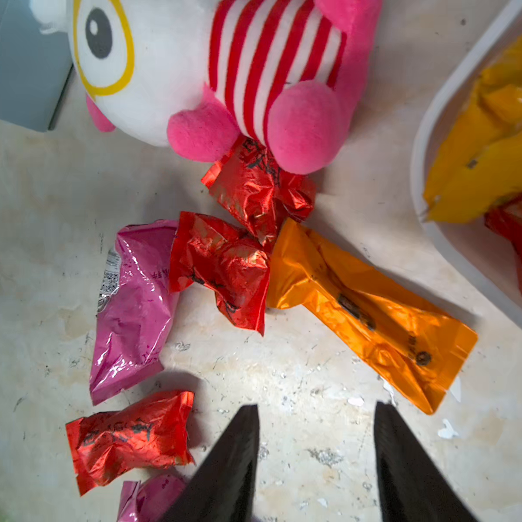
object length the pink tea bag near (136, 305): 11 cm.
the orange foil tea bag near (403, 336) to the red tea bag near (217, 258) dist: 13 cm.
